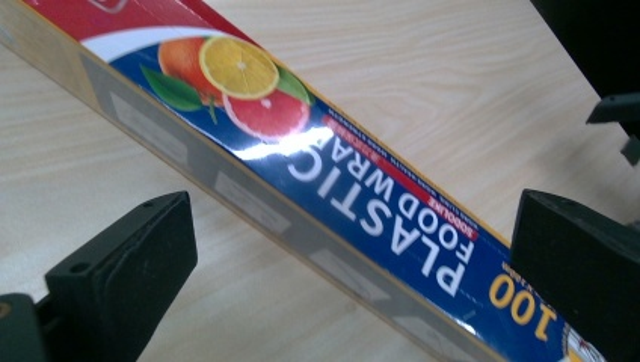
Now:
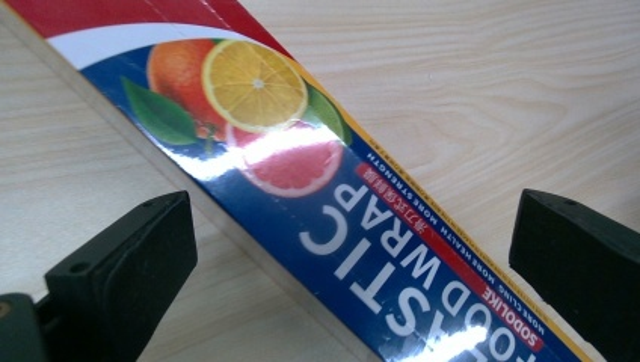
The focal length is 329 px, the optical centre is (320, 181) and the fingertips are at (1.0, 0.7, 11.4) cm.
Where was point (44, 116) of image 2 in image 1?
[55, 122]
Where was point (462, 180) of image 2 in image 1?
[407, 148]
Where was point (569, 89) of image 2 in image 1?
[480, 74]
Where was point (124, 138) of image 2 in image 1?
[125, 133]
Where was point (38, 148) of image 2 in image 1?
[54, 146]
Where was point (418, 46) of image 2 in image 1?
[356, 48]
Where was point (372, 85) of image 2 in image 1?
[323, 81]
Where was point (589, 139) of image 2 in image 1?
[502, 110]
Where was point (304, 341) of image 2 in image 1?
[299, 286]
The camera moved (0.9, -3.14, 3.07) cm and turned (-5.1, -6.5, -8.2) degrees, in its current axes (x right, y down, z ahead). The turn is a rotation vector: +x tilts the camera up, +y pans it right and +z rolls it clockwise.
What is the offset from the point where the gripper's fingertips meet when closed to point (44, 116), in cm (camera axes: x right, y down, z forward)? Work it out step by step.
Match in image 1: (55, 122)
Lens distortion: small
With the camera's turn undone = (55, 122) rotated by (5.1, 6.5, 8.2) degrees = (118, 64)
Parallax in x = 118 - 44 = 74 px
Pixels from centre = 118 - 320 = -202 px
Depth = (focal length * move right - pixels from centre * move ahead) / parallax = (329 * 0.9 - (-202) * 3.07) / 74 = (296.1 - (-620.14)) / 74 = 916.24 / 74 = 12.4 cm
Right of the camera = (x - centre x) * depth / focal length = (44 - 320) * 12.4 / 329 = -10.4 cm
Down from the camera = (y - centre y) * depth / focal length = (116 - 181) * 12.4 / 329 = -2.4 cm
Offset = (right, down, depth) - fingertips = (-10.4, -2.4, 12.4) - (1.0, 0.7, 11.4) = (-11.4, -3.1, 1.0) cm
Between the fingers? no
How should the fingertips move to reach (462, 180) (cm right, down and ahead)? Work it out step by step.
Match in image 1: (407, 148)
Lens distortion: small
With the camera's turn undone = (407, 148) rotated by (5.1, 6.5, 8.2) degrees = (456, 133)
Parallax in y = 133 - 180 = -47 px
Pixels from centre = 133 - 181 = -48 px
Depth = (focal length * move down - pixels from centre * move ahead) / parallax = (329 * (-3.14) - (-48) * 3.07) / (-47) = (-1033.06 - (-147.36)) / (-47) = -885.7 / (-47) = 18.8 cm
Right of the camera = (x - centre x) * depth / focal length = (462 - 320) * 18.8 / 329 = 8.1 cm
Down from the camera = (y - centre y) * depth / focal length = (180 - 181) * 18.8 / 329 = -0.1 cm
Offset = (right, down, depth) - fingertips = (8.1, -0.1, 18.8) - (1.0, 0.7, 11.4) = (7.1, -0.8, 7.4) cm
Between the fingers? no
